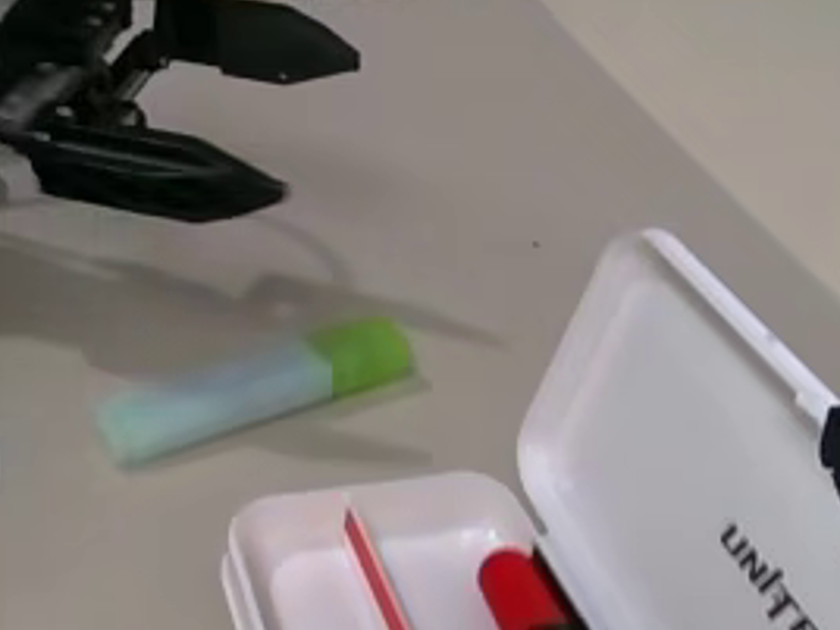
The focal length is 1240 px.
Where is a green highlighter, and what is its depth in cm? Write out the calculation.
Pixel: (155, 421)
Edge pixels: (106, 437), (407, 339)
Apparent span = √((407 - 106)² + (437 - 339)²) = 317 px
True span ≈ 11.2 cm
Depth = focal length × true span / apparent span = 1240 × 11.2 / 317 = 43.8 cm
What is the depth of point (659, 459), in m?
0.324
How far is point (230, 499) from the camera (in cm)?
38.5
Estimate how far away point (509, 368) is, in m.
0.447
